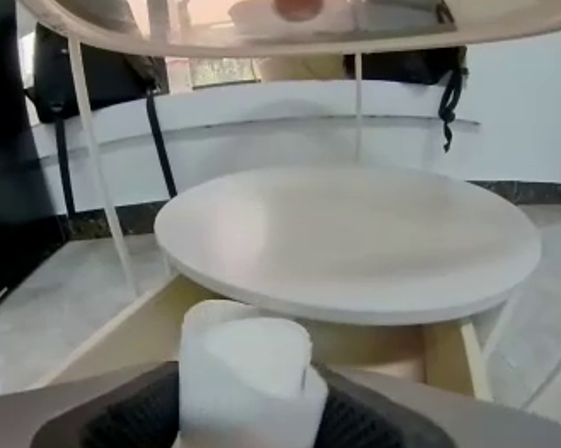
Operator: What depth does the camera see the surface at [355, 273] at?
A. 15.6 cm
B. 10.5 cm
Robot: A. 15.6 cm
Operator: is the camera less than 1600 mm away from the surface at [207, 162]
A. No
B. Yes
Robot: B. Yes
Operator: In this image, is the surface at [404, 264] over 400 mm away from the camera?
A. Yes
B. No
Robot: B. No
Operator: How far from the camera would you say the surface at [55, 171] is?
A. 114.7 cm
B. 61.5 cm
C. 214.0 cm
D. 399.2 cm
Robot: B. 61.5 cm
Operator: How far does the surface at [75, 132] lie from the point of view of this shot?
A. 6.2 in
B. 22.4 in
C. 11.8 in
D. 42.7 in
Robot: B. 22.4 in
